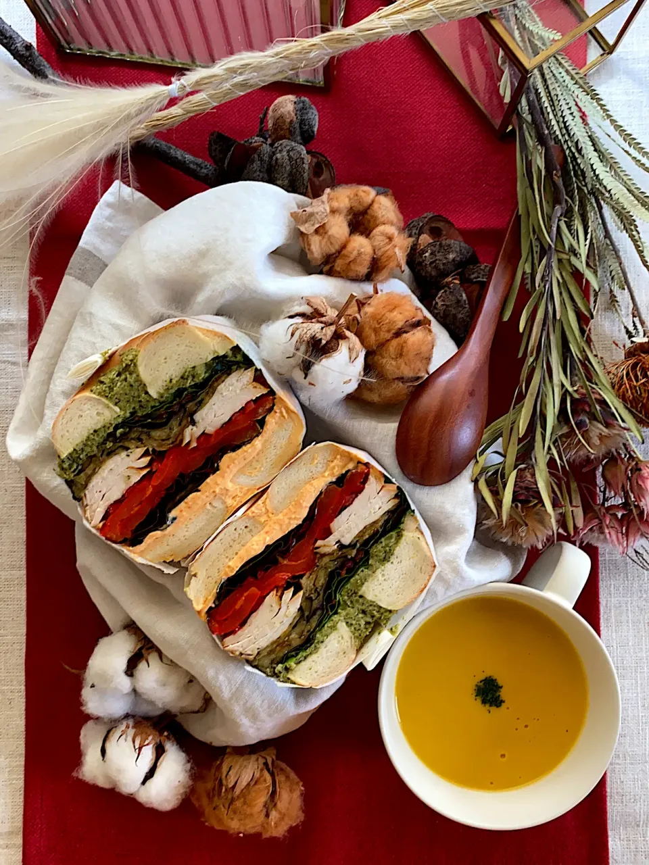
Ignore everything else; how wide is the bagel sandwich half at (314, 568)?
10.8 cm
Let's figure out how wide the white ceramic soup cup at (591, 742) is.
11.4 cm
